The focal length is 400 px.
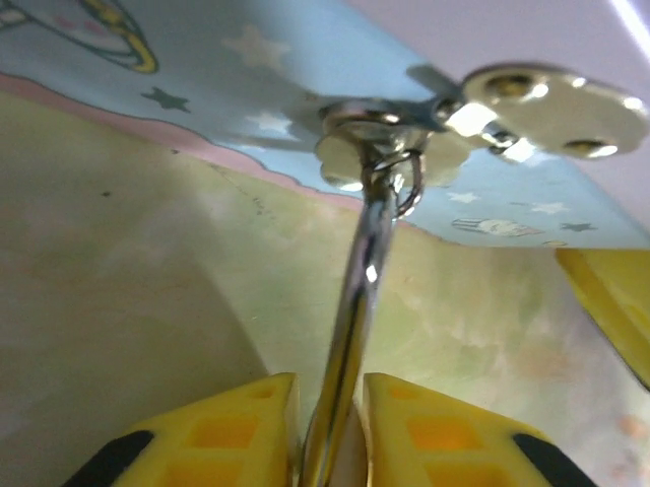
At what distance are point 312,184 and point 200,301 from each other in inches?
1.36

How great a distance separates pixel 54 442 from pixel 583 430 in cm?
22.9

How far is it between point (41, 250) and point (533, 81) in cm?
7.6

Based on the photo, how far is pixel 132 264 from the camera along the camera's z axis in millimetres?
75

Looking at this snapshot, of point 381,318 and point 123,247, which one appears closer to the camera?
point 123,247

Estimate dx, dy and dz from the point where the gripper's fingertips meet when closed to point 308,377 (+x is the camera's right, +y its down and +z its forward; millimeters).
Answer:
(-5, 4, 4)

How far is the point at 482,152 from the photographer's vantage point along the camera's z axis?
57 millimetres

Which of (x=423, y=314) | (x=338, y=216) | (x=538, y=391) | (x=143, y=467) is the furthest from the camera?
(x=538, y=391)

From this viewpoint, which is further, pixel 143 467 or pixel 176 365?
pixel 176 365

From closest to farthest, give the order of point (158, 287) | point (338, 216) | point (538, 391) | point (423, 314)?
point (158, 287), point (338, 216), point (423, 314), point (538, 391)

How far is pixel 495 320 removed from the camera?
15.0 centimetres

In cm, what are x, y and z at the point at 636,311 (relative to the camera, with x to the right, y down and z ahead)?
(8.4, 1.9, 10.7)

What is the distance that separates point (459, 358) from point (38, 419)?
0.119m

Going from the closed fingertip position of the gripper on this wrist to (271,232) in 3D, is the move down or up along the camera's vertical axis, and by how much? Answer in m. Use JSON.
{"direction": "up", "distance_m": 0.032}

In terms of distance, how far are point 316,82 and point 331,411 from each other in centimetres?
4.7

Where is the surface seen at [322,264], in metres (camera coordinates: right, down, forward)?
(-0.001, 0.005, 0.102)

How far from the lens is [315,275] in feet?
0.329

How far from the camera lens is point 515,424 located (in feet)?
0.221

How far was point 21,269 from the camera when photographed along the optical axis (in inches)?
2.57

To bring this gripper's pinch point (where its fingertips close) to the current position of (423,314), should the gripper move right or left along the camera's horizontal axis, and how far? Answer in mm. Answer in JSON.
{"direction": "right", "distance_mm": 30}

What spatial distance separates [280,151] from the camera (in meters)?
0.070

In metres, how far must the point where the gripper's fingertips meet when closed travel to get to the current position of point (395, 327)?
0.031

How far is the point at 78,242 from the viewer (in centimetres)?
7.0

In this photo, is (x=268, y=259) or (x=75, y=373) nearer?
(x=75, y=373)

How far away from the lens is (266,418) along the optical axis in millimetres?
69

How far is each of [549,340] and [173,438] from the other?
169 millimetres

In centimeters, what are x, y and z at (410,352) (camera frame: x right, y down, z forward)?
(2.6, 3.4, 12.2)
